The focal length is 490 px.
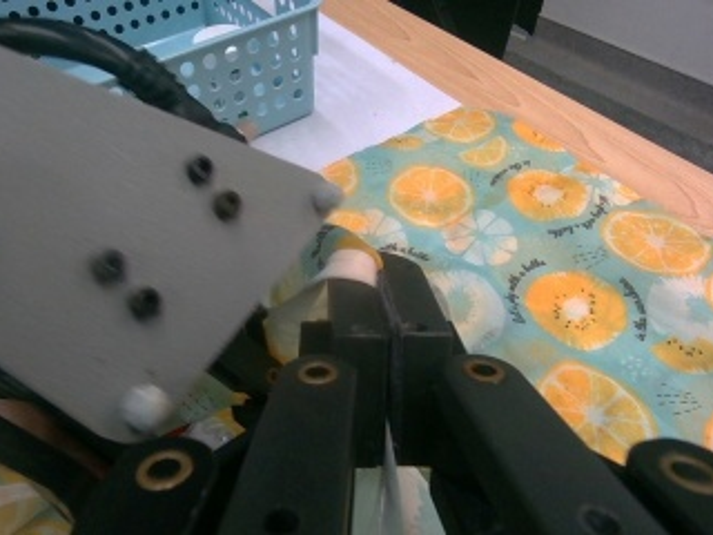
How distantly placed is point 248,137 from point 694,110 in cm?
154.0

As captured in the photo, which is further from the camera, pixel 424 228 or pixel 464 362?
pixel 424 228

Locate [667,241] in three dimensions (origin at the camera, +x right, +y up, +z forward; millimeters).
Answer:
(167, 14, 270)

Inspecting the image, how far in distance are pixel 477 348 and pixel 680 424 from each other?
0.088 metres

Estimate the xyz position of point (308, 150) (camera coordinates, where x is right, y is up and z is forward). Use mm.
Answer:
(-34, 83, 342)

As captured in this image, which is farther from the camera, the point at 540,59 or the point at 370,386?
the point at 540,59

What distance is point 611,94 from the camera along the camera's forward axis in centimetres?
148.8

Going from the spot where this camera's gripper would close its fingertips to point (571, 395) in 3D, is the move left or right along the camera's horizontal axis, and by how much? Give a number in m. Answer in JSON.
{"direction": "right", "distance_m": 0.095}

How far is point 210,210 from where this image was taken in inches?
3.53

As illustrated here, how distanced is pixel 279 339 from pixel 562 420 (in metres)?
0.099

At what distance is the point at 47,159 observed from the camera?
0.223 feet

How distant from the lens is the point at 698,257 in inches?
10.30

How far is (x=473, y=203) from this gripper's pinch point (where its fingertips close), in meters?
0.204

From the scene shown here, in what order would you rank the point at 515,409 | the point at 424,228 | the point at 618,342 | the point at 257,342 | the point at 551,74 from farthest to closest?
the point at 551,74
the point at 424,228
the point at 618,342
the point at 257,342
the point at 515,409

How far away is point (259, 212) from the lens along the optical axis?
9.7cm

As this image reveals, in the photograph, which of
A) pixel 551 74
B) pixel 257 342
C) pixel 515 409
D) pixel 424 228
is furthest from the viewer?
pixel 551 74

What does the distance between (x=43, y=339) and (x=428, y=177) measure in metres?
0.268

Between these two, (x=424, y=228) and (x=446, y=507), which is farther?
(x=424, y=228)

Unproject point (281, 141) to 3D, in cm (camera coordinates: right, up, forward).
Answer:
(-5.4, 9.1, 34.8)

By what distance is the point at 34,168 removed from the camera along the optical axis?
0.067 m

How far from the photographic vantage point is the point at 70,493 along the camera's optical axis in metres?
0.104

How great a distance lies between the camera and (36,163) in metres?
0.067

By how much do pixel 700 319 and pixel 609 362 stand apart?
5.0cm

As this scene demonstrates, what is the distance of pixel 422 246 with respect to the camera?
0.282m

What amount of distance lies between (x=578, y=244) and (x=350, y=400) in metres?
0.243

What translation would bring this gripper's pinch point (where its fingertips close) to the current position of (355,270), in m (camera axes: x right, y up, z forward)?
(-0.002, 0.006, 0.007)

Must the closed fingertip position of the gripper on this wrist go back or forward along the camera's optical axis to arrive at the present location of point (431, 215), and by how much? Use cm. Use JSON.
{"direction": "forward", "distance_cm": 18.4}
